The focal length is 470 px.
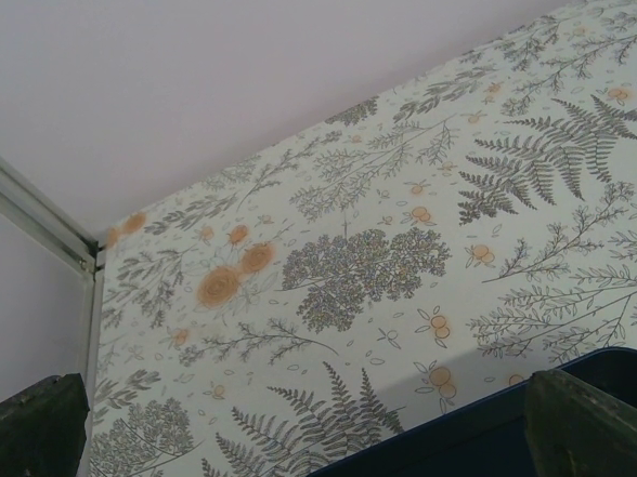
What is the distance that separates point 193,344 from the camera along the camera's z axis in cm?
37.0

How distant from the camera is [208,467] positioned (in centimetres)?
30.5

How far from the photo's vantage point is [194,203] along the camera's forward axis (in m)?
0.477

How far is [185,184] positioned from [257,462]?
1.027ft

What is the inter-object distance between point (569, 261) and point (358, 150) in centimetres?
20.5

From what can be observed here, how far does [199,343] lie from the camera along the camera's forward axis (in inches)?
14.46

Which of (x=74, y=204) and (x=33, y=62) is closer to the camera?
(x=33, y=62)

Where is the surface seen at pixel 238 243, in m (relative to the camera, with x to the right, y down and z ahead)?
(-0.072, 0.005, 0.420)

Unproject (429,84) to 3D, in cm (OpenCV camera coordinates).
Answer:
(10.8, -15.0, 46.1)

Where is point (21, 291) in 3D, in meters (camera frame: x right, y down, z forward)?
(-0.275, 0.049, 0.418)

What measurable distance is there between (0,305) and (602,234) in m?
0.469

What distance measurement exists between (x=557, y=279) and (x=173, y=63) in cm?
35.9

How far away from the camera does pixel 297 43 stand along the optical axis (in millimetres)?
436

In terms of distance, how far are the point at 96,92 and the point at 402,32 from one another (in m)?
0.295

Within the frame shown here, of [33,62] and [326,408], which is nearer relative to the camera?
[326,408]

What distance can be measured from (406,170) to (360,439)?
220mm

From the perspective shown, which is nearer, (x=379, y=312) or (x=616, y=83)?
(x=379, y=312)

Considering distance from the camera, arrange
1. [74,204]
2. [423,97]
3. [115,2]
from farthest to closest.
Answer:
[74,204] > [423,97] > [115,2]

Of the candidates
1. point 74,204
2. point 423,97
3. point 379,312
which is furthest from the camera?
point 74,204

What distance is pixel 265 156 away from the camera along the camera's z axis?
1.588ft

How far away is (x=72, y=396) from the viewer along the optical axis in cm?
8.9

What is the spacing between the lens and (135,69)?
0.414 m

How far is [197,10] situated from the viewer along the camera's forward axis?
0.393 meters
